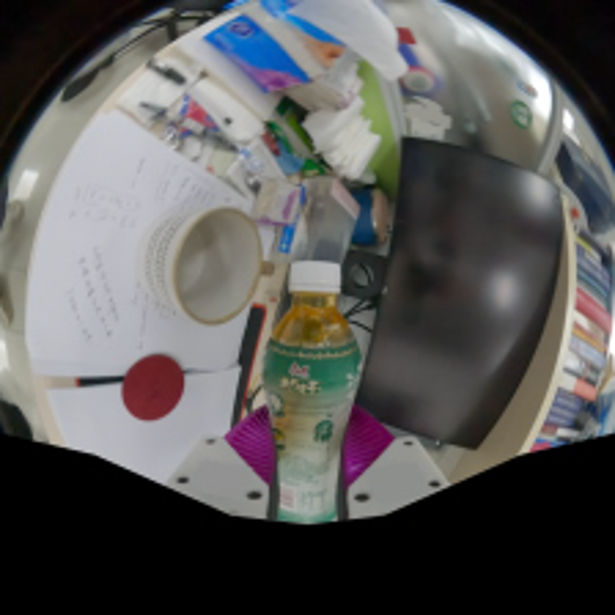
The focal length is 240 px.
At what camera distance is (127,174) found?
0.13 m

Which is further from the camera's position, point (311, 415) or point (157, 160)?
point (157, 160)

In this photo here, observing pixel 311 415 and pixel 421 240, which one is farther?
pixel 421 240

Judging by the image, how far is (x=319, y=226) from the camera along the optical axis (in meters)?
0.35

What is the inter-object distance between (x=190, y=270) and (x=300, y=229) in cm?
19.8

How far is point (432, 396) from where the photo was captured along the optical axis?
39.0cm

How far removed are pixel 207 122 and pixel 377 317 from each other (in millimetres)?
398

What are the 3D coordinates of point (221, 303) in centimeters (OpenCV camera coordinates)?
(-7.5, -0.3, 19.8)

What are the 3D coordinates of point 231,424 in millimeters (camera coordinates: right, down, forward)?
(-131, 202, 364)

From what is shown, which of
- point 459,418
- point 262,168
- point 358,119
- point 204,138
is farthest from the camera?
point 459,418

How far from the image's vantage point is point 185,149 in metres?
0.17

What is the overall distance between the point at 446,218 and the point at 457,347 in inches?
8.51

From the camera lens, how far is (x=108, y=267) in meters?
0.14

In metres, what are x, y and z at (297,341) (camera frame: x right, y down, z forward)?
(-0.004, 0.015, 0.104)

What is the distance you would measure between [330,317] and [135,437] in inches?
10.68

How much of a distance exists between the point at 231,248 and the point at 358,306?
36.2cm

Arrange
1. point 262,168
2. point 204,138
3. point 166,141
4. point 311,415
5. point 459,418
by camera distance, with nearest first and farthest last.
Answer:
point 311,415 → point 166,141 → point 204,138 → point 262,168 → point 459,418

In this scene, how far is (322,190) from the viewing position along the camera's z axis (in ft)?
1.13

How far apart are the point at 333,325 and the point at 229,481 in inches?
3.14

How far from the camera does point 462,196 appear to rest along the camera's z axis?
11.46 inches

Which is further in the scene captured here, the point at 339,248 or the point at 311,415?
the point at 339,248

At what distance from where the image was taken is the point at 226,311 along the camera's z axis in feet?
0.61

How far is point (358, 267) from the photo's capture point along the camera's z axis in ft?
1.76
